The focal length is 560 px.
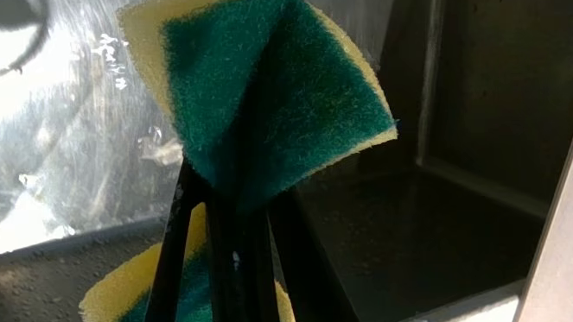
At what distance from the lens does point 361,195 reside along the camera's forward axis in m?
0.573

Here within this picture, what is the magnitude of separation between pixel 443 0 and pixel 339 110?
528 mm

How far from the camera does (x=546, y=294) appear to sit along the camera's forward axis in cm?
43.8

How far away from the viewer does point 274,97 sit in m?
0.099

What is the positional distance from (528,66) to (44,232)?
0.439 meters

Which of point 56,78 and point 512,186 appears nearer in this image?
point 56,78

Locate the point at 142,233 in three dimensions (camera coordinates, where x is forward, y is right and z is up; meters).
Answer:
(0.475, -0.127, -0.063)

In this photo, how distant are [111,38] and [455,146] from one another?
0.360m

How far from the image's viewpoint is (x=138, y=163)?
0.464 m

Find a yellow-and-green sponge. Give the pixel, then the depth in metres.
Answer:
[263,84], 0.100 metres

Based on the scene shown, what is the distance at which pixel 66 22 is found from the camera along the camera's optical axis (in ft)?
1.324

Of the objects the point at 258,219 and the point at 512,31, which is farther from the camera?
the point at 512,31

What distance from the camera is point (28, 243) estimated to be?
42.2cm

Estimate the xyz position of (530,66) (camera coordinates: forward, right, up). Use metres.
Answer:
(0.535, 0.205, 0.081)

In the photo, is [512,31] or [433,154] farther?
[433,154]

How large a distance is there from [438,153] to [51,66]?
401mm

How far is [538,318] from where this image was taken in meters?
0.443

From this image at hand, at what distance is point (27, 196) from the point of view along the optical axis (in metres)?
0.414
